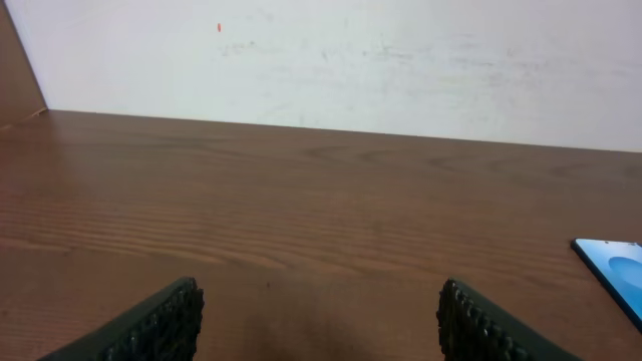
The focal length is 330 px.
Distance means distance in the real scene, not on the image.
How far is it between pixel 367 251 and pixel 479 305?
0.885ft

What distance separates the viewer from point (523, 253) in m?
0.354

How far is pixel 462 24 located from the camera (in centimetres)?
50.7

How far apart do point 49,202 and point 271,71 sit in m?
0.357

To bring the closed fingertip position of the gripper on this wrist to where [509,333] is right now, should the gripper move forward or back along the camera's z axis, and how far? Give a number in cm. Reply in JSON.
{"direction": "back", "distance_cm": 3.2}

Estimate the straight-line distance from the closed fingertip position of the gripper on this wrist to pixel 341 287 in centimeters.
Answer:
21.5

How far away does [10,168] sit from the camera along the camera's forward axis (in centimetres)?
42.8

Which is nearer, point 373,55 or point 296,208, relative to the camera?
point 296,208

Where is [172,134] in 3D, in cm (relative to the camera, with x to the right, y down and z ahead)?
(-25.4, -7.7, 54.3)

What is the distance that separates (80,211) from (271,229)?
0.217 metres

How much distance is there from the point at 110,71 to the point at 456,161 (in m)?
0.605

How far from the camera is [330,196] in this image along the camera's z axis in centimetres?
42.1

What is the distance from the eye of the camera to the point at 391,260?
33.2cm

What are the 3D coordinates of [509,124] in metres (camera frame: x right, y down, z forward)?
(0.337, -0.102, 0.588)

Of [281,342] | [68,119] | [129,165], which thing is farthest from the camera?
[68,119]

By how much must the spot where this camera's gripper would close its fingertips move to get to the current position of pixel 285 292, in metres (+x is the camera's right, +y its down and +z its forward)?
(-0.033, 0.066, 0.194)

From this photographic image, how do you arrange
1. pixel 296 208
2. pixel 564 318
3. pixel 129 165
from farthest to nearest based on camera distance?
pixel 129 165, pixel 296 208, pixel 564 318

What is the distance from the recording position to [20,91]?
549 millimetres

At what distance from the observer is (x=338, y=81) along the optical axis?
1.823 ft

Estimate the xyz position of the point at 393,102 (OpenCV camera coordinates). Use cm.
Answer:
(12.3, -13.7, 57.2)

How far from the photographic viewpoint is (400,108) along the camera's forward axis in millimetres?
578

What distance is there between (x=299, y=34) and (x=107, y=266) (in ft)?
1.358

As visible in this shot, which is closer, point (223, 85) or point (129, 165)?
point (129, 165)

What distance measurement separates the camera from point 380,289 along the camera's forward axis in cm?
30.0

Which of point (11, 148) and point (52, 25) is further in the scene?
point (52, 25)

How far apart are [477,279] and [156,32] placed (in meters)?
0.576

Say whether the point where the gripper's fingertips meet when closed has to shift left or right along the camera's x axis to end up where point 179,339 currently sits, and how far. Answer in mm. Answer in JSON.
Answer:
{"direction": "left", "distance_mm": 37}
